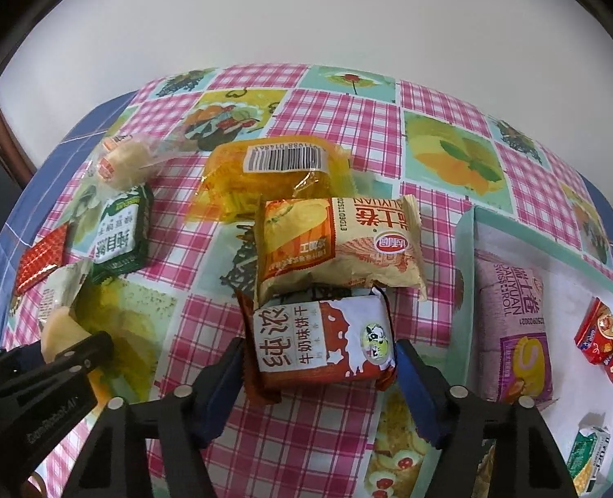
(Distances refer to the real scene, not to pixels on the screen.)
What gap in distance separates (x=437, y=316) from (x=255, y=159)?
0.469 ft

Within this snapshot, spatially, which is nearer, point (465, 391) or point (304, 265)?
point (465, 391)

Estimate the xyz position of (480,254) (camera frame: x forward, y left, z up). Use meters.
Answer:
(0.126, -0.105, -0.001)

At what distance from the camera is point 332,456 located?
3.76 inches

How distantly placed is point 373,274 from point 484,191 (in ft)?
0.509

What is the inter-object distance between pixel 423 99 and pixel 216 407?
13.64 inches

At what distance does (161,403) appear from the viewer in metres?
0.062

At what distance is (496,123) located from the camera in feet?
0.788

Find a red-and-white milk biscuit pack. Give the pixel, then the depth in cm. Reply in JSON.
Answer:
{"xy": [322, 348], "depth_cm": 10.3}

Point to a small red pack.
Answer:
(605, 346)

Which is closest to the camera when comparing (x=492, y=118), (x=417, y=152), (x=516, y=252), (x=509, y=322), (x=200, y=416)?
(x=200, y=416)

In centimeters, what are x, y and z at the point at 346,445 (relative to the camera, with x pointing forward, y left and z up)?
(9.9, -2.0, -10.0)

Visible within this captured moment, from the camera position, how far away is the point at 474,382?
0.094 meters

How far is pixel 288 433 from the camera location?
0.103 metres

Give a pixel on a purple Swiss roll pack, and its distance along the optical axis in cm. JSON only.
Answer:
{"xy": [514, 330], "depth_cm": 9.0}

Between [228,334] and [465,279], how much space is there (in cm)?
13.8

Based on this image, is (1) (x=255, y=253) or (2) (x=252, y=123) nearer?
(1) (x=255, y=253)

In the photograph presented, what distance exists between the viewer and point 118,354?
0.122m

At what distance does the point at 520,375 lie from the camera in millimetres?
76

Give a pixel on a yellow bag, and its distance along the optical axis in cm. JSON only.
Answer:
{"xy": [273, 174], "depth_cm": 13.8}

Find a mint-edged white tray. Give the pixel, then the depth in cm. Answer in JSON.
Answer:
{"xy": [471, 248], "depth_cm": 12.3}

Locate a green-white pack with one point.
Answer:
(591, 460)

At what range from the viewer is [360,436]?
0.331ft
